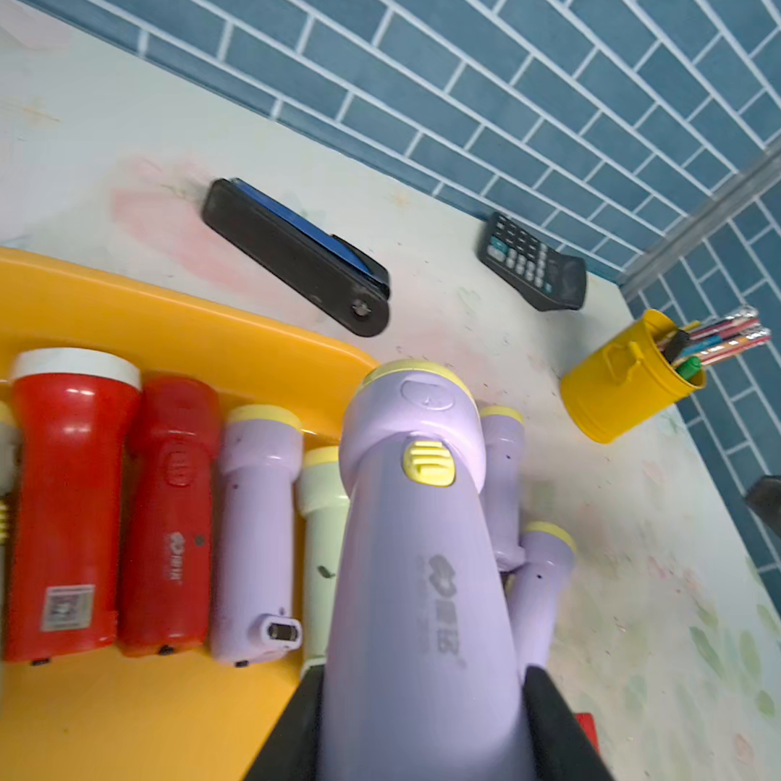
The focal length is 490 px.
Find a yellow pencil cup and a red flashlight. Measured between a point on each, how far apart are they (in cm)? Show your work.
Yellow pencil cup: pixel (621, 386), depth ≈ 49.8 cm
Red flashlight: pixel (176, 428), depth ≈ 23.8 cm
Offset across the image ≈ 32.3 cm
Depth offset = 49.8 − 23.8 = 26.0 cm
Straight-line distance = √(offset across the image² + depth offset²) = √(32.3² + 26.0²) = 41.5 cm
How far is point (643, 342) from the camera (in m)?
0.47
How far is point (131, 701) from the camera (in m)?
0.21
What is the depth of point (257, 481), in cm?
25.3
